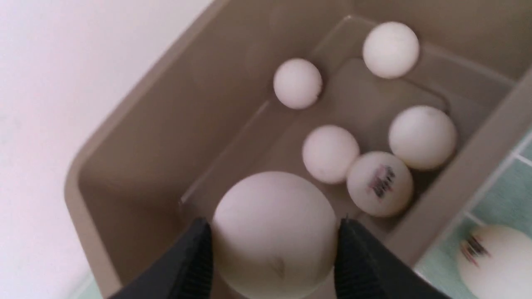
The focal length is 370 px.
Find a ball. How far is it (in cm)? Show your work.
Location: (274, 220)
Opposite edges: (213, 235), (336, 235)
Size in pixels = 336 - 213 = 123 px
Actual size ≈ 3.5 cm
Depth = focal length · actual size / size in pixels = 370 · 3.5 / 123 = 10.5 cm
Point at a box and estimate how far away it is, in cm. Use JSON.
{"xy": [200, 130], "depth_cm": 32.5}
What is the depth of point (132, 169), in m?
0.305
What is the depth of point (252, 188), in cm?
11.1
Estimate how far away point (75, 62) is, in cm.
28.2
